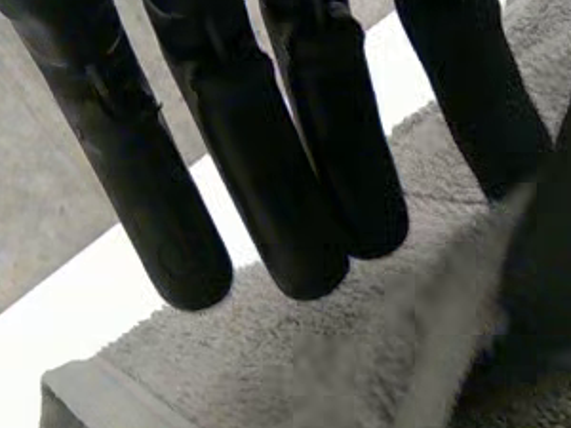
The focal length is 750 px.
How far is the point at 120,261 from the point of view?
2.117 feet

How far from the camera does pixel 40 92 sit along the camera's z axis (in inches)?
28.62

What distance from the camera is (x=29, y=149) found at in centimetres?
72.2

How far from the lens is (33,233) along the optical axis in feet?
2.369

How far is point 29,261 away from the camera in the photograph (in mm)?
720
